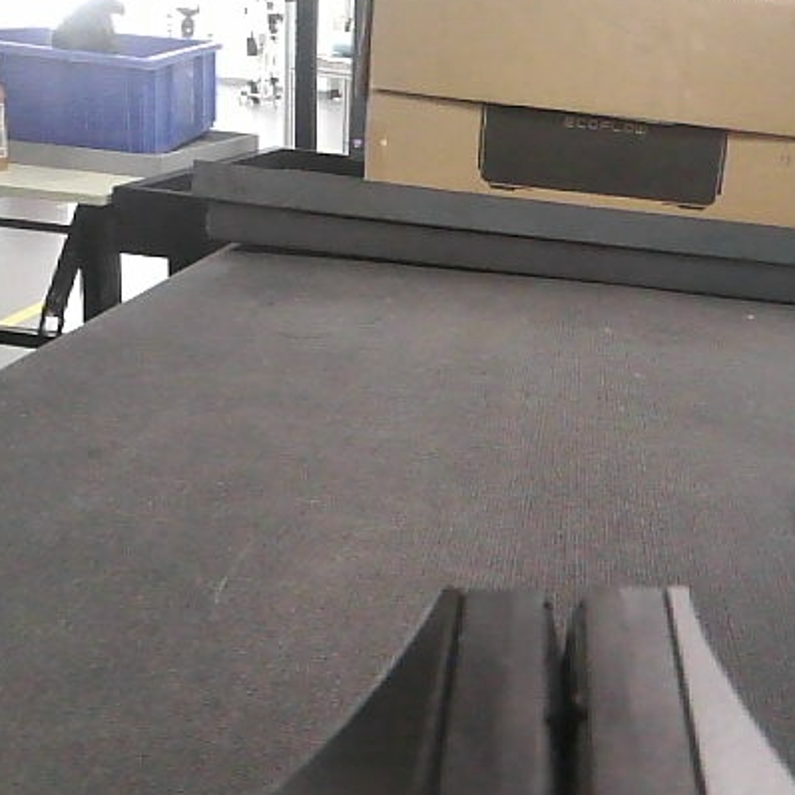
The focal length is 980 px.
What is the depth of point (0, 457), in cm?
51.7
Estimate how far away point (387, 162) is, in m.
0.961
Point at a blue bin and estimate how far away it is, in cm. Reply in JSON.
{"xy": [142, 98], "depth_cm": 149.1}
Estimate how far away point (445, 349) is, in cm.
74.5
